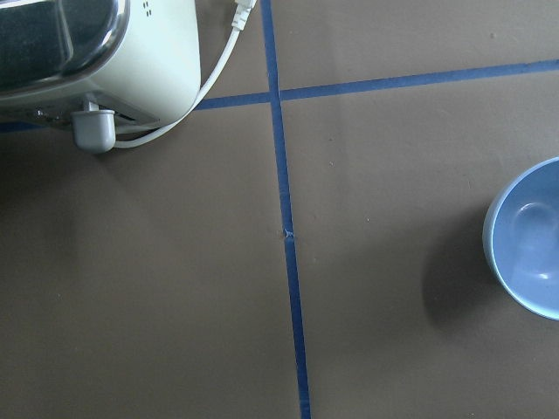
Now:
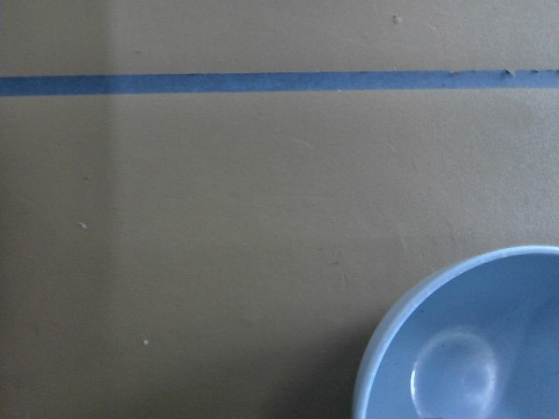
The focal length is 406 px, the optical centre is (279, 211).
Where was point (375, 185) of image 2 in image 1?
[484, 131]
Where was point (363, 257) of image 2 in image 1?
[479, 170]
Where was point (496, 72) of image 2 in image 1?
[553, 61]
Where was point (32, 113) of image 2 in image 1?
[300, 107]
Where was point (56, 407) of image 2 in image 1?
[326, 253]
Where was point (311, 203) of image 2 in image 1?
[449, 144]
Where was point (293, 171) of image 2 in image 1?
[439, 127]
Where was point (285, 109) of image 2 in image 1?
[432, 93]
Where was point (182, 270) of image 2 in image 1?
[383, 183]
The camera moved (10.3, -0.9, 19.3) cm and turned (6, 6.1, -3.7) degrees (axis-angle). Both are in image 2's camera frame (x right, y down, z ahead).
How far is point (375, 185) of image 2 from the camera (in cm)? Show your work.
Match in image 1: (484, 131)
Lens distortion: small
Without the rotation = (484, 131) rotated by (-6, -6.1, 3.7) degrees = (433, 188)
Disparity in x = 433 - 375 = 58 px
Pixels from centre = 433 - 279 = 154 px
Depth = (focal length × move right - pixels from centre × move ahead) / disparity = (406 × 10.3 - 154 × 19.3) / 58 = (4181.8 - 2972.2) / 58 = 1209.6 / 58 = 20.9 cm
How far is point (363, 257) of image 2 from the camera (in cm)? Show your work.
Match in image 1: (479, 170)
Lens distortion: small
Without the rotation = (479, 170) rotated by (-6, -6.1, 3.7) degrees = (428, 225)
Disparity in x = 428 - 363 = 65 px
Pixels from centre = 428 - 279 = 149 px
Depth = (focal length × move right - pixels from centre × move ahead) / disparity = (406 × 10.3 - 149 × 19.3) / 65 = (4181.8 - 2875.7) / 65 = 1306.1 / 65 = 20.1 cm
